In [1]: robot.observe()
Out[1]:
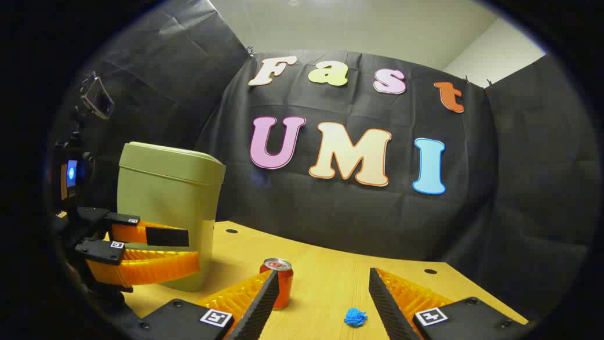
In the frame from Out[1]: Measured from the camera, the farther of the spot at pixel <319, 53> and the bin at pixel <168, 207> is the spot at pixel <319, 53>.
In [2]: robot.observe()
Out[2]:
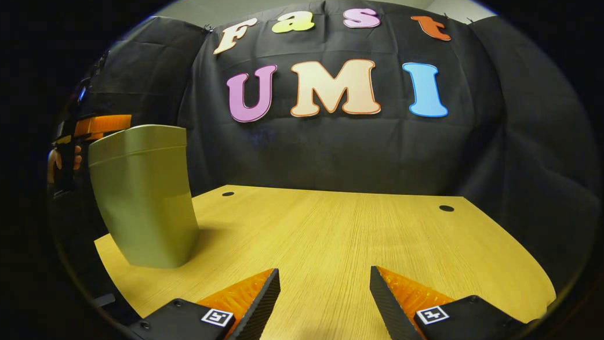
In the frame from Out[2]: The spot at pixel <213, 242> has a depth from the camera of 35cm.
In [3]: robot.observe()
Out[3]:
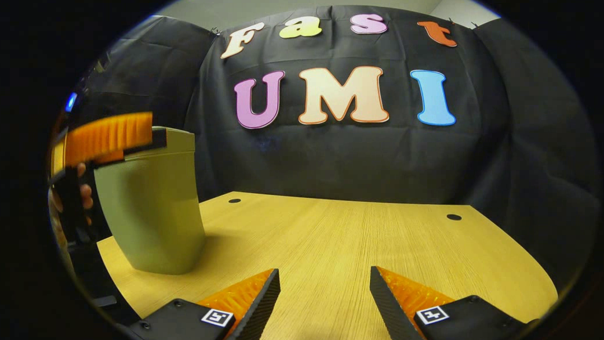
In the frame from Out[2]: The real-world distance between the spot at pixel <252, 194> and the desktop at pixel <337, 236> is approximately 48cm.
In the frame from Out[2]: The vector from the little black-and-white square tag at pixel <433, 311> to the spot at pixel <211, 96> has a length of 120cm.
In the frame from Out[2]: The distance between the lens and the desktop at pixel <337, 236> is 37cm.
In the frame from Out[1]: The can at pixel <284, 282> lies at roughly 26cm from the camera.
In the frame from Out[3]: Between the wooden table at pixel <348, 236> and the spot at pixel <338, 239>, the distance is 3cm.
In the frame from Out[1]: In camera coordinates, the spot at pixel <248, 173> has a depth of 94cm.
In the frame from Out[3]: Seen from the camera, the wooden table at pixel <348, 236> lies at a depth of 40cm.
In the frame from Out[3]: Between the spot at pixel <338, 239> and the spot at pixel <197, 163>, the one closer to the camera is the spot at pixel <338, 239>.
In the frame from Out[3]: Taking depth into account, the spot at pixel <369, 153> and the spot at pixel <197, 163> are 91cm apart.
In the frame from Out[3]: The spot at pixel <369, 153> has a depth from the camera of 68cm.
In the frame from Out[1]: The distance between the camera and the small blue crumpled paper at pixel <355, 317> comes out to 22cm.
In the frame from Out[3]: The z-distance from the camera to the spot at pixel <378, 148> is 67cm.
